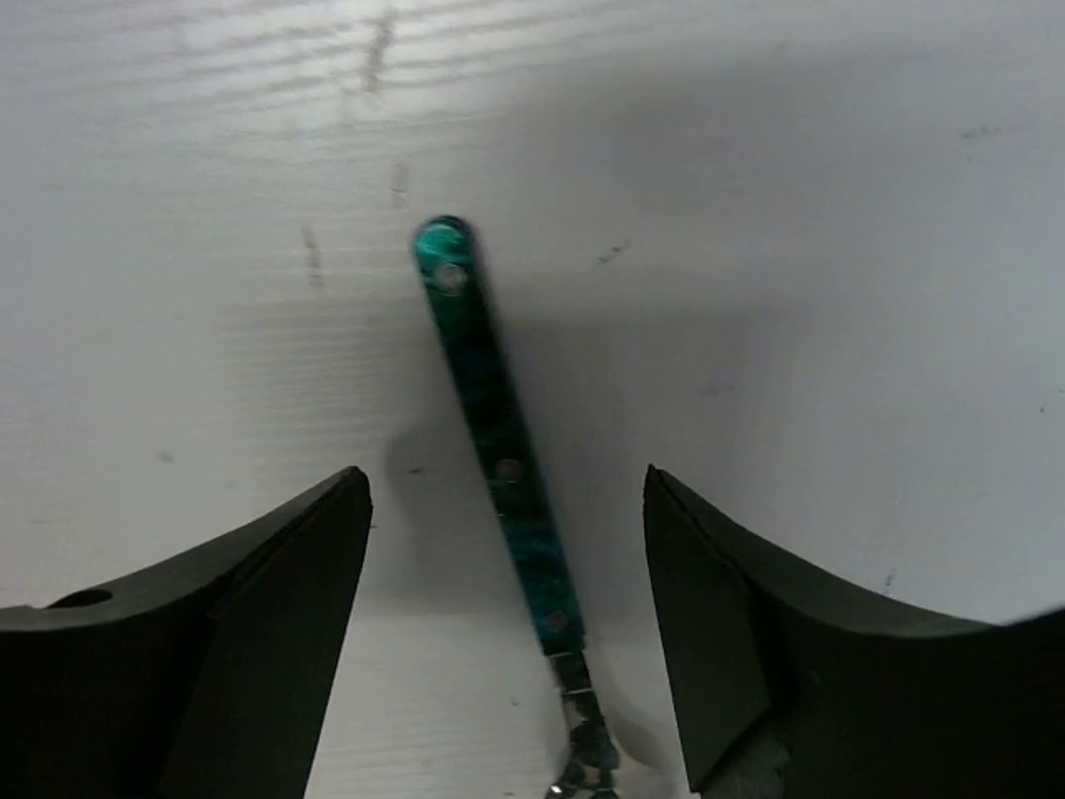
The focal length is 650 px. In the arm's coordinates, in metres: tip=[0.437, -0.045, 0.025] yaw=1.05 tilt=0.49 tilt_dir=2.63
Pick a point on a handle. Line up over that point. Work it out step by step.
Handle: at (496, 440)
Spot straight below the gripper: (506, 467)
Gap right in the picture: about -0.002 m
Gap up in the picture: about 0.007 m
Picture right, in the arm's axes = (cos(yaw), sin(yaw)) = (cos(1.05), sin(1.05)) = (0.498, 0.867)
Picture up, in the arm's axes = (-sin(yaw), cos(yaw)) = (-0.867, 0.498)
Move = gap right * picture right + gap up * picture up = -0.002 * (0.498, 0.867) + 0.007 * (-0.867, 0.498) = (-0.007, 0.002) m
New position = tip + move = (0.437, -0.045) + (-0.007, 0.002) = (0.430, -0.043) m
Distance to move = sqrt((-0.007)^2 + 0.002^2) = 0.007 m
Lined up already (within 0.02 m)? 0.007 < 0.02, so yes
